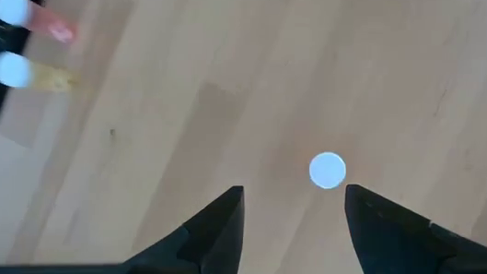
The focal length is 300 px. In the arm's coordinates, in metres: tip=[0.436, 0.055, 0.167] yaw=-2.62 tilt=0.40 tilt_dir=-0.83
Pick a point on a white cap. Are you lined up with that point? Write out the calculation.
White cap: at (327, 169)
Spot straight below the gripper: (291, 174)
Error right in the image: about 0.026 m
Error up in the image: about 0.007 m
Image right, in the arm's axes = (cos(yaw), sin(yaw)) = (cos(-2.62), sin(-2.62)) = (-0.867, -0.498)
Image up, in the arm's axes = (-sin(yaw), cos(yaw)) = (0.498, -0.867)
Move = error right * image right + error up * image up = 0.026 * (-0.867, -0.498) + 0.007 * (0.498, -0.867) = (-0.019, -0.019) m
New position = tip + move = (0.436, 0.055) + (-0.019, -0.019) = (0.417, 0.036) m
Distance to move = sqrt((-0.019)^2 + (-0.019)^2) = 0.027 m
Lined up (within 0.02 m)? 0.027 >= 0.02, so no
